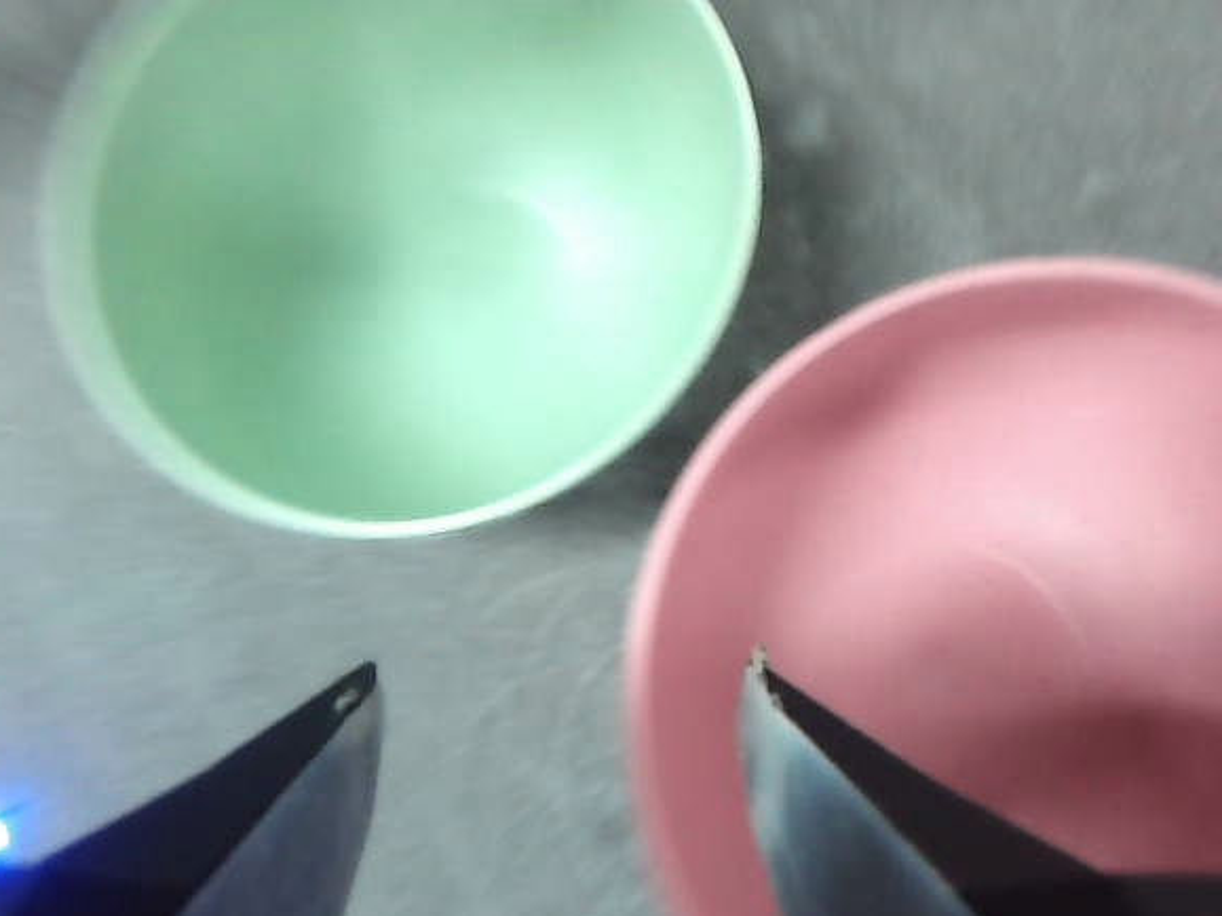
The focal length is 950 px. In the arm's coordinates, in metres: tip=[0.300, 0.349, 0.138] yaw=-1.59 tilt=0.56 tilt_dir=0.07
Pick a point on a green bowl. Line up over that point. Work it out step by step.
Green bowl: pixel (393, 262)
Spot straight below the gripper: (584, 686)
Error right in the picture ≈ -0.055 m
Error up in the picture ≈ 0.118 m
Picture right, in the arm's axes = (cos(yaw), sin(yaw)) = (cos(-1.59), sin(-1.59)) = (-0.019, -1.000)
Picture up, in the arm's axes = (-sin(yaw), cos(yaw)) = (1.000, -0.019)
Move = error right × picture right + error up × picture up = -0.055 × (-0.019, -1.000) + 0.118 × (1.000, -0.019) = (0.119, 0.053) m
New position = tip + move = (0.300, 0.349) + (0.119, 0.053) = (0.419, 0.402) m
Distance to move = √(0.119² + 0.053²) = 0.130 m
Lined up before the move (within 0.02 m)? 0.130 ≥ 0.02, so no
